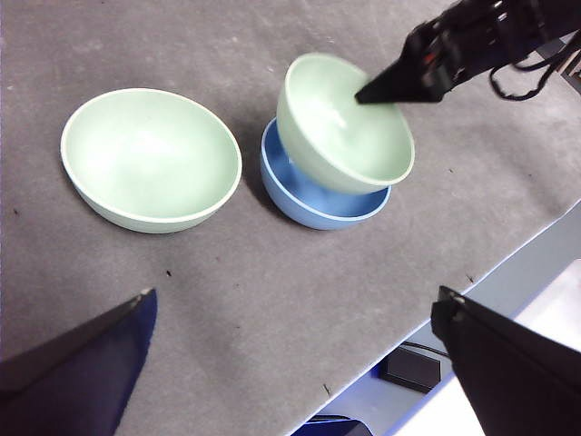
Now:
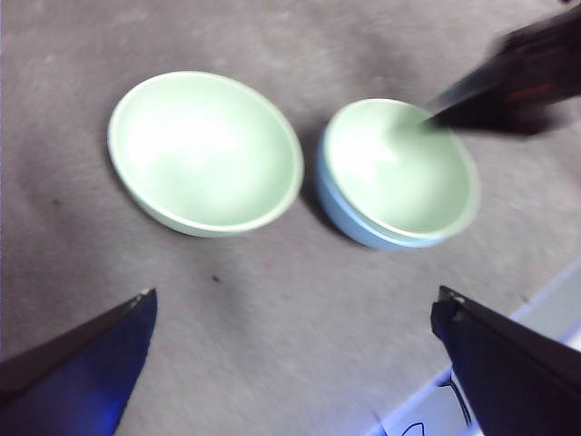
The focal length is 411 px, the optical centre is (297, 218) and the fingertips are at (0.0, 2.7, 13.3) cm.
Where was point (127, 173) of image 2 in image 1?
[80, 181]
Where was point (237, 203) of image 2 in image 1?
[186, 199]
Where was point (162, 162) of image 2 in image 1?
[116, 171]
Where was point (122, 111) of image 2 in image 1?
[72, 127]
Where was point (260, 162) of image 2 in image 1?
[205, 163]
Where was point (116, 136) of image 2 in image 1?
[68, 150]
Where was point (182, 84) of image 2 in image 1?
[127, 98]
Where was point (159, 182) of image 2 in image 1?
[113, 187]
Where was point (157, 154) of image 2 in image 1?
[110, 165]
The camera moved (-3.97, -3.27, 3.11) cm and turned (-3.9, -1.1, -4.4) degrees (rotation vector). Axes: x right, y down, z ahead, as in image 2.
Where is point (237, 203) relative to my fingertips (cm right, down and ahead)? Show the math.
Same point in image 1: (186, 199)
Lens distortion: small
Corrected for the turn = (186, 199) rotated by (3.9, 1.1, 4.4) degrees = (197, 163)
Shift in x = 197 - 237 = -40 px
Pixels from centre = 197 - 297 = -100 px
Depth = (focal length · move right - pixels from centre · move ahead) / shift = (411 · (-3.97) - (-100) · 3.11) / (-40) = (-1631.67 - (-311)) / (-40) = -1320.67 / (-40) = 33.0 cm
Right of the camera = (x - centre x) · depth / focal length = (237 - 297) · 33.0 / 411 = -4.8 cm
Down from the camera = (y - centre y) · depth / focal length = (203 - 218) · 33.0 / 411 = -1.2 cm
From the fingertips = (right, down, depth) - fingertips = (-4.8, -1.2, 33.0) - (0.0, 2.7, 13.3) = (-4.8, -3.9, 19.7) cm
Between the fingers? no
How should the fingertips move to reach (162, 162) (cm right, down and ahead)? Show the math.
Same point in image 1: (116, 171)
Lens distortion: small
Corrected for the turn = (116, 171) rotated by (3.9, 1.1, 4.4) degrees = (129, 129)
Shift in x = 129 - 162 = -33 px
Pixels from centre = 129 - 297 = -168 px
Depth = (focal length · move right - pixels from centre · move ahead) / shift = (411 · (-3.97) - (-168) · 3.11) / (-33) = (-1631.67 - (-522.48)) / (-33) = -1109.19 / (-33) = 33.6 cm
Right of the camera = (x - centre x) · depth / focal length = (162 - 297) · 33.6 / 411 = -11.0 cm
Down from the camera = (y - centre y) · depth / focal length = (162 - 218) · 33.6 / 411 = -4.6 cm
From the fingertips = (right, down, depth) - fingertips = (-11.0, -4.6, 33.6) - (0.0, 2.7, 13.3) = (-11.0, -7.3, 20.3) cm
Between the fingers? no
